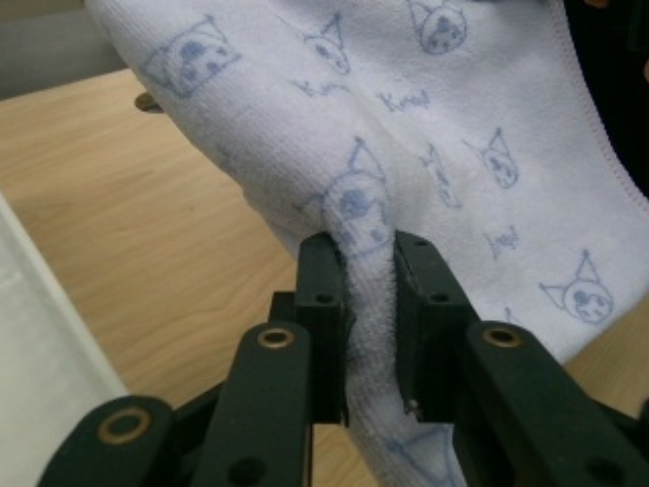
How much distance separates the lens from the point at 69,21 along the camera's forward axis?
1870 millimetres

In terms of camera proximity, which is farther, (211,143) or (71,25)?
(71,25)

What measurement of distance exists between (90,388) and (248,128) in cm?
21.9

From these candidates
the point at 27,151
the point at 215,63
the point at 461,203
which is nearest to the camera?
the point at 215,63

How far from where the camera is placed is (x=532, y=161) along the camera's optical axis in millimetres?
190

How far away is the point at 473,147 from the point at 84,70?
1811mm

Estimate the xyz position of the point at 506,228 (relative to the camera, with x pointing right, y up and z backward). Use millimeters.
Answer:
(72, 6, -175)

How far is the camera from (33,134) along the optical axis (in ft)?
1.33

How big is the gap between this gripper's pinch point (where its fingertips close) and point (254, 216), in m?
0.26

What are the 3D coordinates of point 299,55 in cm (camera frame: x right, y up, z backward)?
(-0.7, 5.1, -12.0)

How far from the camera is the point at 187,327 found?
283 millimetres

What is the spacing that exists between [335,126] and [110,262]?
0.873 feet

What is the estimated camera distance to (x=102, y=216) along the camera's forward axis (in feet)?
1.13

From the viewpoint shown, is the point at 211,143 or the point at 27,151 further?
the point at 27,151

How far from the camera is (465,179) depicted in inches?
6.77

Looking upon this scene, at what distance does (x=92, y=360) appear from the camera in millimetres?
175

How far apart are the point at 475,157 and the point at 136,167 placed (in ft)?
1.02

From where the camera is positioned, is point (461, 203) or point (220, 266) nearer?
point (461, 203)

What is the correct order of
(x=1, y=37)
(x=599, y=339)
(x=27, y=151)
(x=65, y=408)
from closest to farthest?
(x=65, y=408) → (x=599, y=339) → (x=27, y=151) → (x=1, y=37)

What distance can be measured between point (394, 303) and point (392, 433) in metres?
0.03

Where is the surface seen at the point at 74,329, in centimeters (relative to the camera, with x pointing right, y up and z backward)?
(-10.6, -3.6, -18.4)

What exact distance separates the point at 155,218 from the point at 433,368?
0.31m

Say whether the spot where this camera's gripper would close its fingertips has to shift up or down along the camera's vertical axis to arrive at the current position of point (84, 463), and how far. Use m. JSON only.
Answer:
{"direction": "down", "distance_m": 0.018}

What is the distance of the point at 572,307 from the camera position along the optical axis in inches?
6.72

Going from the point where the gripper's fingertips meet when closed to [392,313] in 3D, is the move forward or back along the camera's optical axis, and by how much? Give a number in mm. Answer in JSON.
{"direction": "back", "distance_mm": 19}

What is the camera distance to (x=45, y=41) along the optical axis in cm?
172.4

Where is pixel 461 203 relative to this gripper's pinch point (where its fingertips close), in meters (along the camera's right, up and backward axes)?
(0.044, 0.022, -0.053)
